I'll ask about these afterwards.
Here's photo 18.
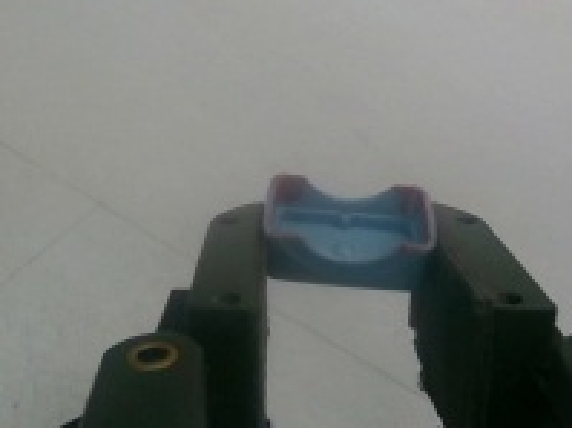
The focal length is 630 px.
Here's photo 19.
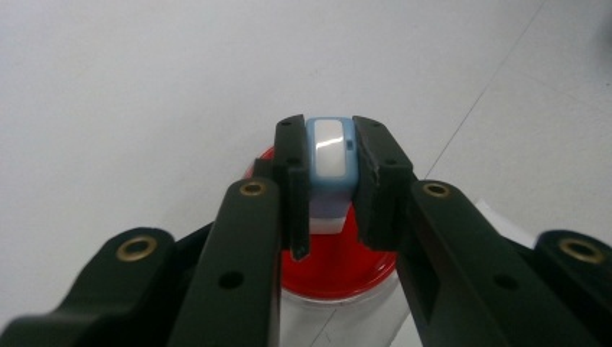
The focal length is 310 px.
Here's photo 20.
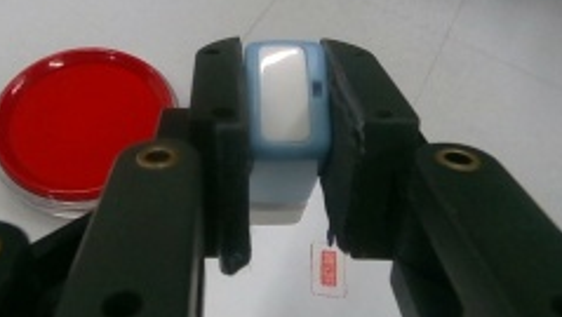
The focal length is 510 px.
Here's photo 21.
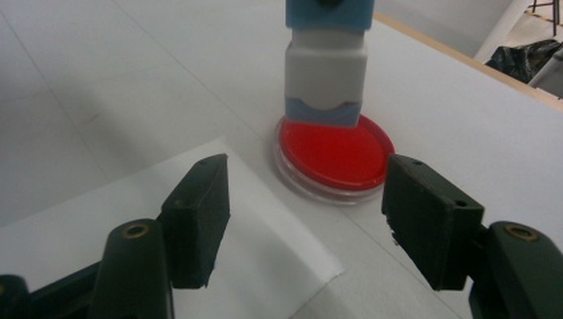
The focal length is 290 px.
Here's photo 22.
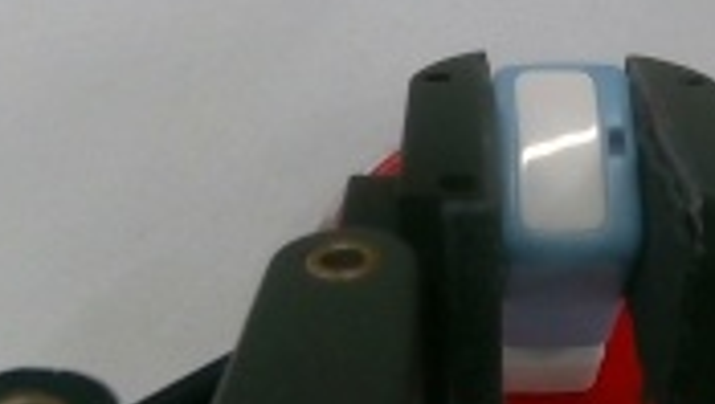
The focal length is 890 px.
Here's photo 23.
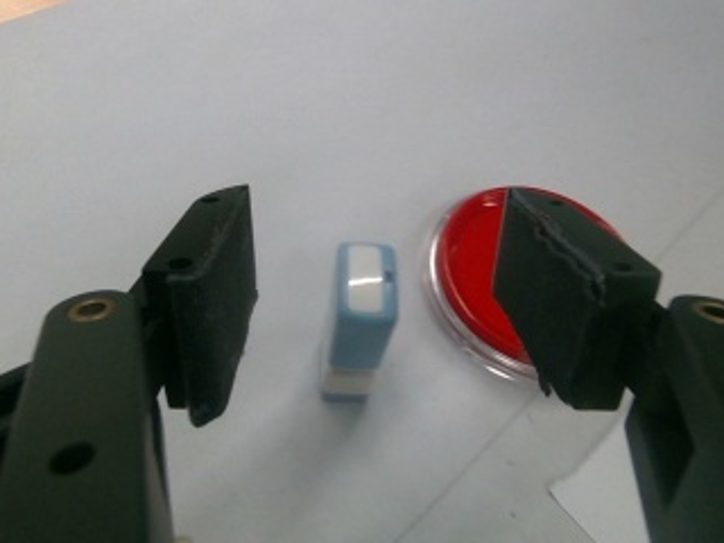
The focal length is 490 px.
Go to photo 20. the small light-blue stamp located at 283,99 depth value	10.2 cm
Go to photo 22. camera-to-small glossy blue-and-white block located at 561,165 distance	9.9 cm
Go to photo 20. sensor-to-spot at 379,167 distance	8.8 cm
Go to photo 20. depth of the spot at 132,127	21.1 cm
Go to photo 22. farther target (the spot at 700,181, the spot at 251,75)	the spot at 251,75
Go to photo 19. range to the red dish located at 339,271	12.4 cm
